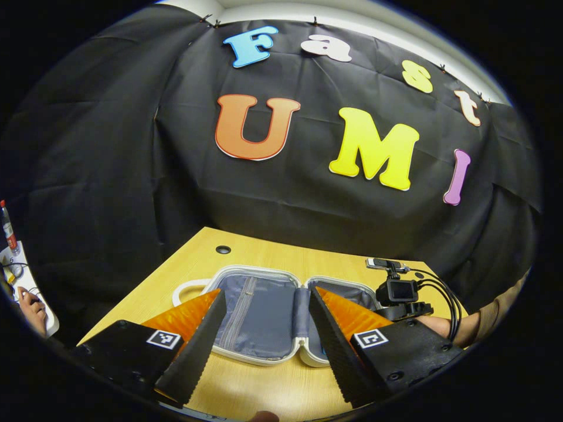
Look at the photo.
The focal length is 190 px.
What's the depth of the point at [169, 281] in this frame in cm?
35.3 cm
the point at [163, 214] vs the point at [272, 281], which is further away
The point at [163, 214]
What's the distance between the point at [211, 254] and the point at [390, 216] in cm?
62.9 cm
Does the point at [332, 183] sit beyond the 90 cm mark from the camera? True or false?
False
Going by depth from the camera, is the point at [390, 216] the nearer one relative to the point at [211, 254]? True or false?
False
How far does the camera sit from the point at [141, 269] in cm?
60.3 cm
